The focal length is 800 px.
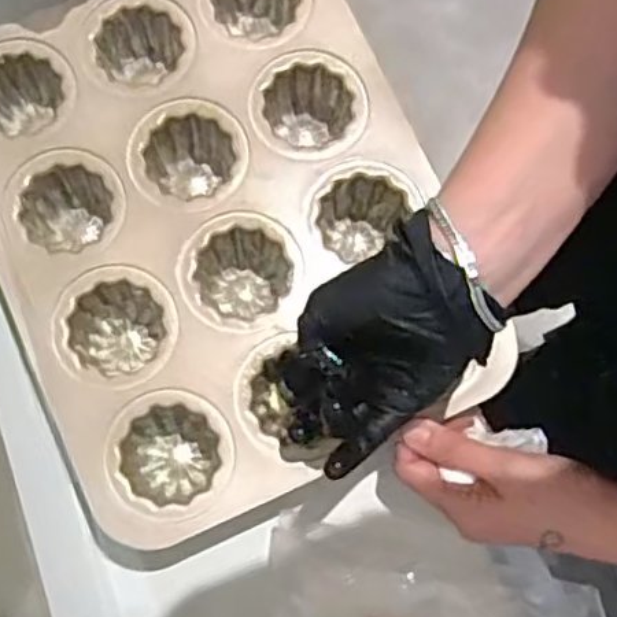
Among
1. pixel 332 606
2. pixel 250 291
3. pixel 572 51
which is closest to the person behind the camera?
pixel 572 51

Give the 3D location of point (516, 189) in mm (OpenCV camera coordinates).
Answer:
(90, -51, 350)

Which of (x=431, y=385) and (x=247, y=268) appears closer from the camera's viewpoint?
(x=431, y=385)

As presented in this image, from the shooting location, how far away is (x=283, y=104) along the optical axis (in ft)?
1.709

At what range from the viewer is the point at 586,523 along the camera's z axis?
0.401 meters

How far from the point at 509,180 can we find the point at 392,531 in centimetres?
22.8

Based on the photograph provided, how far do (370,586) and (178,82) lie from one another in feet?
1.039

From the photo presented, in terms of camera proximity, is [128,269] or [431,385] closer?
[431,385]

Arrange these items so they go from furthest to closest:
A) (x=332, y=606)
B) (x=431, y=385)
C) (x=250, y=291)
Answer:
(x=250, y=291)
(x=332, y=606)
(x=431, y=385)

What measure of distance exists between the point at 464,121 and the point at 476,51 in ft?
0.404

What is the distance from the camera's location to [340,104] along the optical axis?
1.649ft

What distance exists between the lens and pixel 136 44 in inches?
20.51

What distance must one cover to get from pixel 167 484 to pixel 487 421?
0.628ft

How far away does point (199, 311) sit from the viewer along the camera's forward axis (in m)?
0.448

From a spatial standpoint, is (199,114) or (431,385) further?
(199,114)

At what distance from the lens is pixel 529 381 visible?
0.472 m

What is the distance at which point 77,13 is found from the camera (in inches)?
19.09

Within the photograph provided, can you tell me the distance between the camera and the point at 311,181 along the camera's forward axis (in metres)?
0.471

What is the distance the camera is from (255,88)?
18.80 inches

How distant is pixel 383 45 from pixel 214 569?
110.0 cm

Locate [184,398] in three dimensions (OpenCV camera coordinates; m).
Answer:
(-0.069, 0.050, 0.441)

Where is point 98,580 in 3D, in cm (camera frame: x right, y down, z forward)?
(-12.5, 16.1, 46.5)

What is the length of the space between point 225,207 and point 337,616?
0.798 ft
